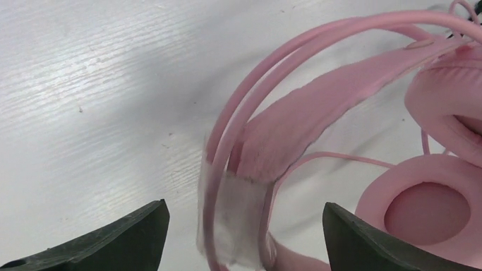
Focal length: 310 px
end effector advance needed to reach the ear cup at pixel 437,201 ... 3 cm.
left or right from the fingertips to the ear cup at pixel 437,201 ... Right.
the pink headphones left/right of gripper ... Right.
